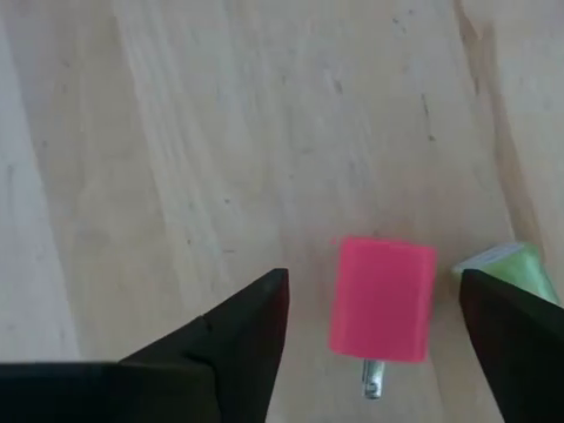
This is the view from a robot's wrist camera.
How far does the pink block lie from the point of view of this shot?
5.0 inches.
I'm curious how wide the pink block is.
1.3 inches.
